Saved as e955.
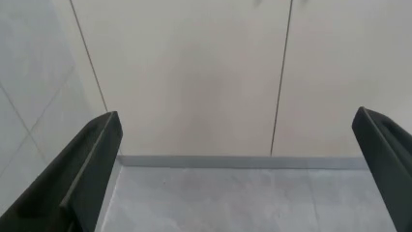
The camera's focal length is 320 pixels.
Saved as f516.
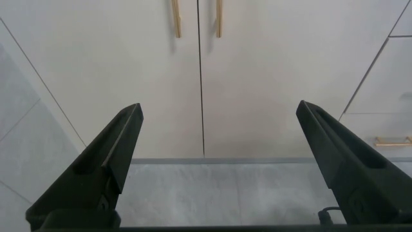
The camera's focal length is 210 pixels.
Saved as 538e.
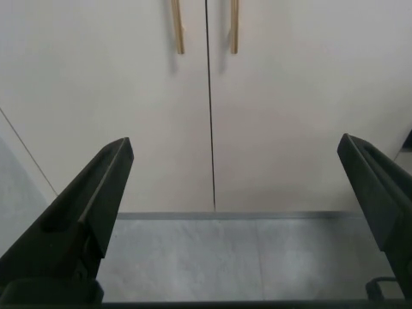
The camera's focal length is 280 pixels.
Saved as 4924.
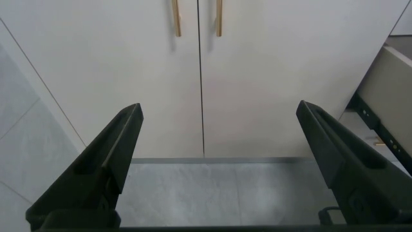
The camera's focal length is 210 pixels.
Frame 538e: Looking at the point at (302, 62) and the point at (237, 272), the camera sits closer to the point at (302, 62).
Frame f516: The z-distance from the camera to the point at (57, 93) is 504 millimeters.
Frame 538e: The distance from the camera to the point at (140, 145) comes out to 561 millimeters.
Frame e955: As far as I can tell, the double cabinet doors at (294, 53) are 583 millimeters from the camera.
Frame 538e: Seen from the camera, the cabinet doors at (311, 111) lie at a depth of 482 millimeters.
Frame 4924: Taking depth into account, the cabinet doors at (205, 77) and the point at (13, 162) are 472 millimeters apart.
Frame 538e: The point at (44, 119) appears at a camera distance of 532 millimeters.
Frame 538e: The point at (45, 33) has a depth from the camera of 420 millimeters.
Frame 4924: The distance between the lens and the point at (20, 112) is 487 millimeters.
